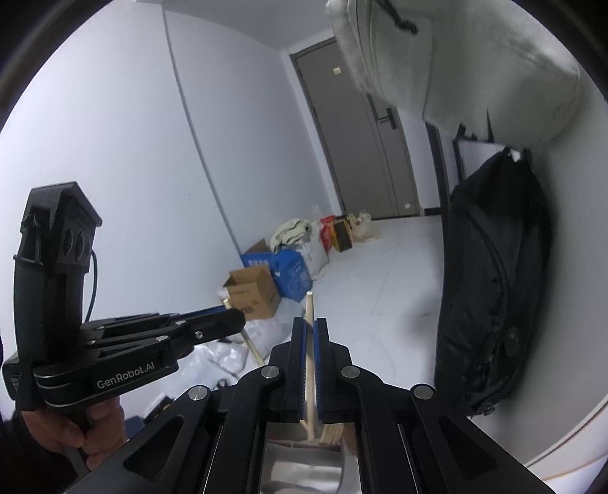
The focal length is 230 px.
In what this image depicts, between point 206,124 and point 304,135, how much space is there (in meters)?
1.195

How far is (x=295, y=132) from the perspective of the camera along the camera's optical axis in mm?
1968

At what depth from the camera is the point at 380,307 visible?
1181 mm

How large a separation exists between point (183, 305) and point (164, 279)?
16.7 cm

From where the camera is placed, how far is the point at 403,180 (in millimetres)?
2051

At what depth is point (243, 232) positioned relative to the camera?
4.693 ft

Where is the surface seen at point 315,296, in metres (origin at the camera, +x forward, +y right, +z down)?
(1.464, 0.033, 0.204)

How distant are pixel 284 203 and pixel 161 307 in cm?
122.0

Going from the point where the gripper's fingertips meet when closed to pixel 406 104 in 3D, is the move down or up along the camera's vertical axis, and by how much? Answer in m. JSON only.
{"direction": "up", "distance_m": 0.189}

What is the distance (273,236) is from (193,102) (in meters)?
1.046

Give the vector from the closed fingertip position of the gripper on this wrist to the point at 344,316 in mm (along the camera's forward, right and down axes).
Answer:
(1083, 180, 242)

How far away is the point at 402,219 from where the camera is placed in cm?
216.6

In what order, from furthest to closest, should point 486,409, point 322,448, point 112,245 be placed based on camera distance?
1. point 112,245
2. point 486,409
3. point 322,448

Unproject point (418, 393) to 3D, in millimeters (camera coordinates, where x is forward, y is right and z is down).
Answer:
(66, 37, 45)

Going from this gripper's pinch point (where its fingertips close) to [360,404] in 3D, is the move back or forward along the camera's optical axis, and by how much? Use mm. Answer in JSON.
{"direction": "back", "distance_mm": 64}

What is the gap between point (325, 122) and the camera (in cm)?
209.1

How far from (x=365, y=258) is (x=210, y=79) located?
1726 millimetres

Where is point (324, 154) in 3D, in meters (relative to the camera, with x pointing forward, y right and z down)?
(2.251, 0.149, -1.134)

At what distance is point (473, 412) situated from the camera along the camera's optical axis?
0.858 feet

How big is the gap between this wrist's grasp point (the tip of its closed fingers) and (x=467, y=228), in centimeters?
23.1

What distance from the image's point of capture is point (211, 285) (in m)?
1.196

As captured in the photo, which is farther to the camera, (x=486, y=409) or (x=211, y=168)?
(x=211, y=168)

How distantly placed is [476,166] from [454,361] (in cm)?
74.5

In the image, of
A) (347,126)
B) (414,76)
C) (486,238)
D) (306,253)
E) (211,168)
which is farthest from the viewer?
(347,126)

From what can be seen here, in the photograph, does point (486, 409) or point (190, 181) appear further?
point (190, 181)

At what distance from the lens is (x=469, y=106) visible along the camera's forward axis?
0.426 ft

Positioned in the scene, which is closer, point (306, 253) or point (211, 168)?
point (211, 168)
